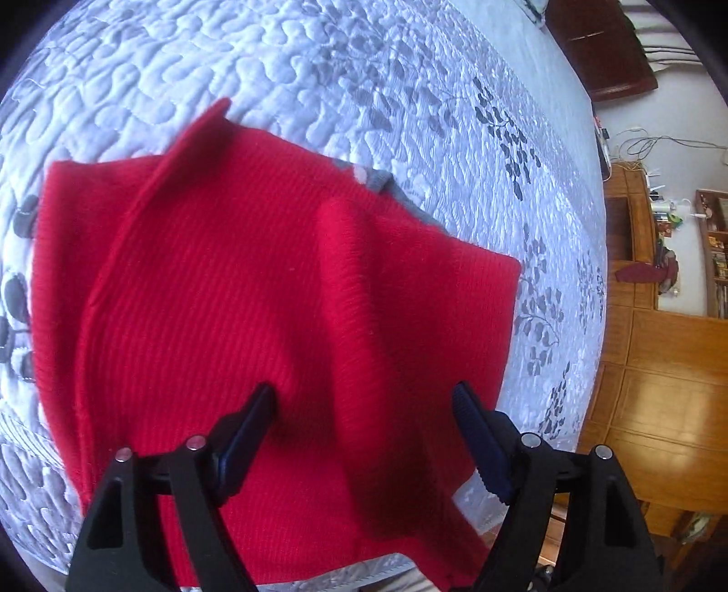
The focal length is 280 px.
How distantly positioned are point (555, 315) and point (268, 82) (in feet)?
1.548

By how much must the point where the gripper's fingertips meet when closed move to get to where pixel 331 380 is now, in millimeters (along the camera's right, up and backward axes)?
(-16, 0, -3)

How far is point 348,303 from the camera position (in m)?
0.127

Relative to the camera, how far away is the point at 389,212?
17.2 centimetres

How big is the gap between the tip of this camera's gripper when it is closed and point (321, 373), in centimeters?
2.1

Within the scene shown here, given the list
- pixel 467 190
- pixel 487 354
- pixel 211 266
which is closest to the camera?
pixel 211 266

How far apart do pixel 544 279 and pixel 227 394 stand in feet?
1.381

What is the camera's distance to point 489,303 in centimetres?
19.9

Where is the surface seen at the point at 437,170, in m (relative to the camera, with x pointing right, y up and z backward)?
(0.066, 0.123, -0.219)

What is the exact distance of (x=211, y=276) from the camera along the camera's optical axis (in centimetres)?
10.3

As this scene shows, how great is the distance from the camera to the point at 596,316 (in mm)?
560

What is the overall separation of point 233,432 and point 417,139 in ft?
0.792

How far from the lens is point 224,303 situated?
0.107 metres

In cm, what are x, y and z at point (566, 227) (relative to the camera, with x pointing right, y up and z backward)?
(38.8, 15.6, -41.2)

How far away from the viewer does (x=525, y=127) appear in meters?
0.336

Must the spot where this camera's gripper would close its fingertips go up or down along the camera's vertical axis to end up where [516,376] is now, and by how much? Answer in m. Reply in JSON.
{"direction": "down", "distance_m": 0.050}

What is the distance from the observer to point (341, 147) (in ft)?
0.520

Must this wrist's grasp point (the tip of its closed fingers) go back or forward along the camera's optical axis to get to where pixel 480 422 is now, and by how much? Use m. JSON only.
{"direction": "back", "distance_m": 0.043}

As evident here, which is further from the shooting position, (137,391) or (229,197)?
(229,197)

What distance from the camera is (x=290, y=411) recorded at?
121 millimetres

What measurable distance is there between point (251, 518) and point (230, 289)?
125 millimetres

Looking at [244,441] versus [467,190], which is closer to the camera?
[244,441]

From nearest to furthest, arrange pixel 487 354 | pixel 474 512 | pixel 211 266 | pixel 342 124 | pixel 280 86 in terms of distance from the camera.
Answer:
1. pixel 211 266
2. pixel 280 86
3. pixel 342 124
4. pixel 487 354
5. pixel 474 512

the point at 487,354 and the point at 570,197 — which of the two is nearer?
the point at 487,354

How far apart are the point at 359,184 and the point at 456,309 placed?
102 millimetres

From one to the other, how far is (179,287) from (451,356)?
0.530 feet

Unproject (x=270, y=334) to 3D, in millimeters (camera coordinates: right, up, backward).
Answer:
(-41, -10, -117)
